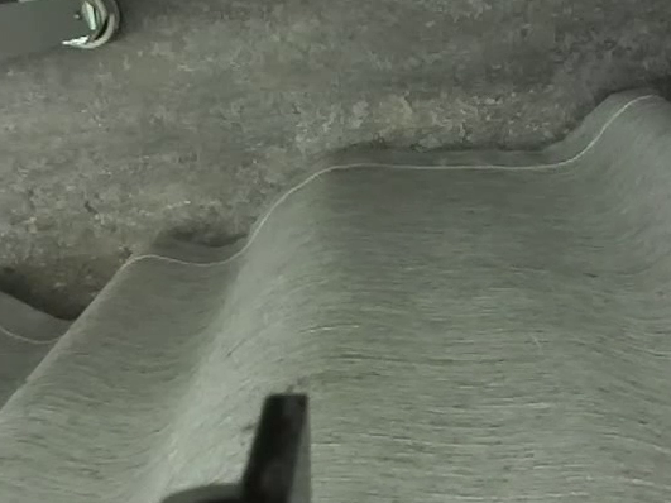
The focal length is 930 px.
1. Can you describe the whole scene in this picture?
A grey-green, streaked fabric or sheet with wavy folds and a thin pale line along its edge covers much of the view. Behind it is a rough, mottled grey surface. A dark, blurry bar pokes in at the bottom, and part of a shiny metal object shows in the top left corner.
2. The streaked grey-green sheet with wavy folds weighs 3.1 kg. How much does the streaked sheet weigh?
3.1 kg
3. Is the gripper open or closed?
Can't tell from this view
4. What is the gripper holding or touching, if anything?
It isn't clear from this view whether the gripper is holding or touching anything.
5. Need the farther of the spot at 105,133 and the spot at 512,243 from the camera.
spot at 105,133
